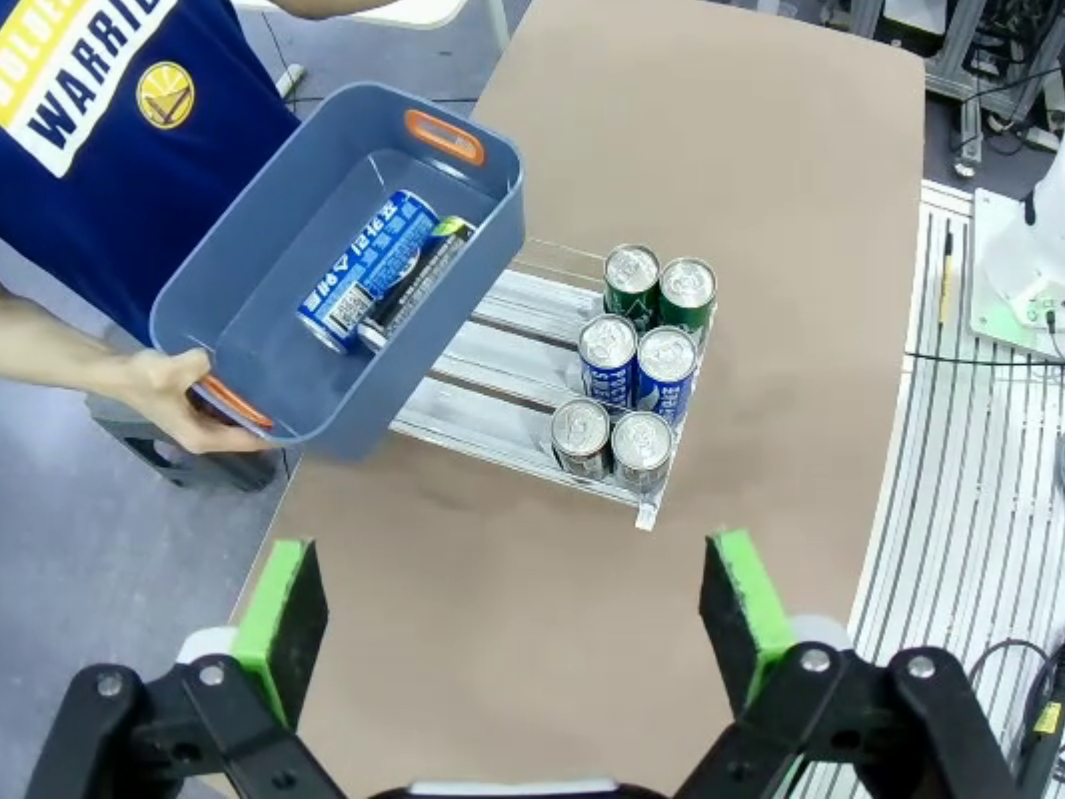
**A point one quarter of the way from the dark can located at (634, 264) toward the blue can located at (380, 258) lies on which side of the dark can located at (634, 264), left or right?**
Left

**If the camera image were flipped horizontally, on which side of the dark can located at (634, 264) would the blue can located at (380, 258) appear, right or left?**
Right

